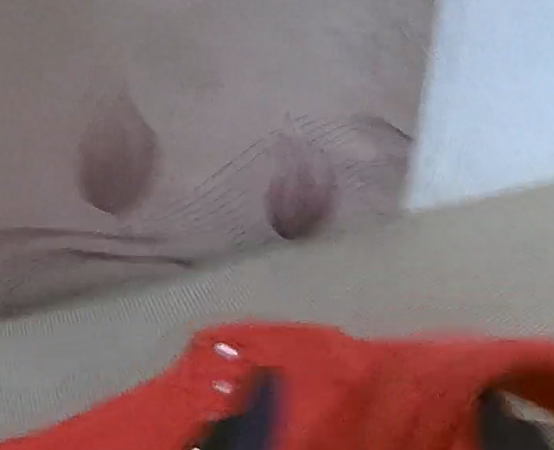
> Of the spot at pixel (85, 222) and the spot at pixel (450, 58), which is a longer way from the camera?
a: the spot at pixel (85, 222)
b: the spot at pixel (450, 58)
b
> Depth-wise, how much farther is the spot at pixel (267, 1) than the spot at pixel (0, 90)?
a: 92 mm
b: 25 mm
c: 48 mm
c
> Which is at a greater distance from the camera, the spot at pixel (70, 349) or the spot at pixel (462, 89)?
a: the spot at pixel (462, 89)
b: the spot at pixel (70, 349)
a
